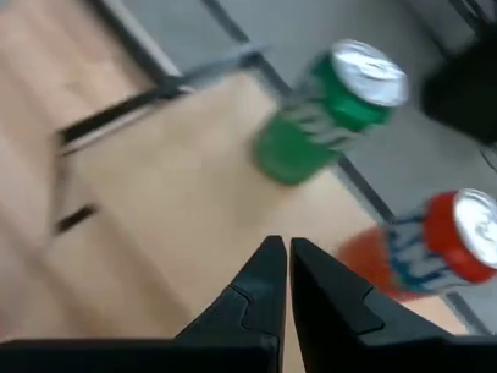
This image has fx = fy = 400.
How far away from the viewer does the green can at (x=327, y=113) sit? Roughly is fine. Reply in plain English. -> Approximately 27cm.
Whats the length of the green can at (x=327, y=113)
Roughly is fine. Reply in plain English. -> I'd put the green can at (x=327, y=113) at 13cm.
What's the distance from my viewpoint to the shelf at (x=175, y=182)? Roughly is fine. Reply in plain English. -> Maybe 31cm.
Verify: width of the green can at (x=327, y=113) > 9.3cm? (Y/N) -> N.
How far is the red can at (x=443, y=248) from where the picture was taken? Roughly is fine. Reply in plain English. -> It's roughly 25cm from the lens.
